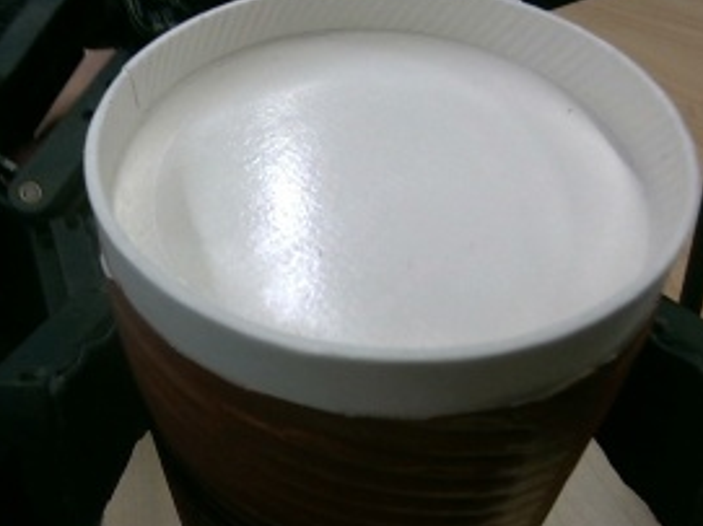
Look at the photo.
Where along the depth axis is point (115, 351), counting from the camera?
roughly 7.6 cm
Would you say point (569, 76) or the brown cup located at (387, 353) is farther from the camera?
point (569, 76)
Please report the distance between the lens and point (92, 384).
roughly 7.1 cm
